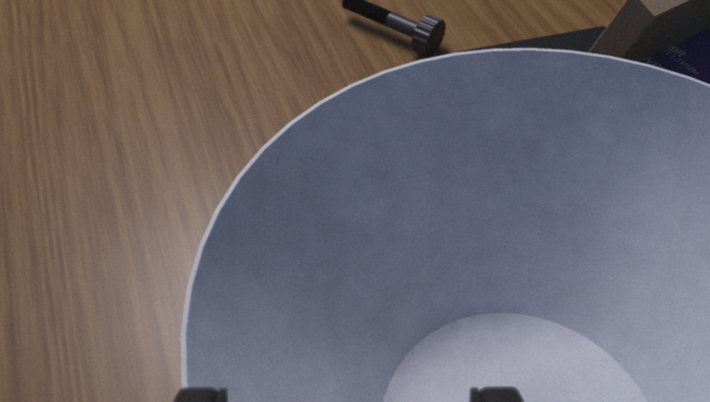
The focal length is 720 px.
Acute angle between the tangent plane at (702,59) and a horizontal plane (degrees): 0
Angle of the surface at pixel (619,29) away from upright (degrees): 0
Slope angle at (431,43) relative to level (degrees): 90
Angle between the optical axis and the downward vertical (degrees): 40
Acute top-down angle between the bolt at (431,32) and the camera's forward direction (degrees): 54
